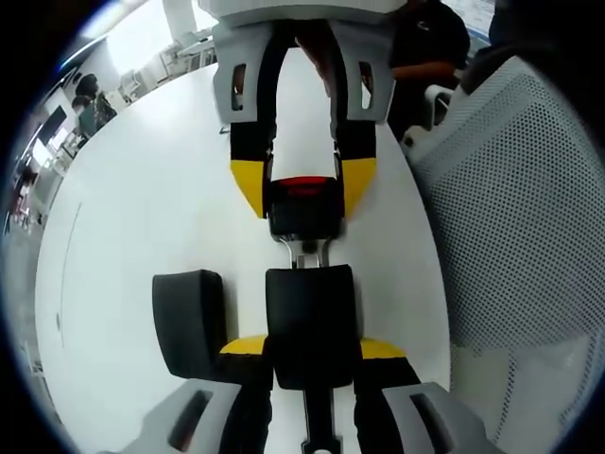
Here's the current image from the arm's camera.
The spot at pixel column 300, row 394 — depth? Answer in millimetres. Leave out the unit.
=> 109
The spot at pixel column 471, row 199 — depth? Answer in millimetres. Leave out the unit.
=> 132
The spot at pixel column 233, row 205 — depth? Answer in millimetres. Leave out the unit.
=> 162
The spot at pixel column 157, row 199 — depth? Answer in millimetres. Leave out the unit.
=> 170
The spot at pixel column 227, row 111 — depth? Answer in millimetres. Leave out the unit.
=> 86
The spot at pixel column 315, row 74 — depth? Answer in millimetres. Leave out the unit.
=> 258
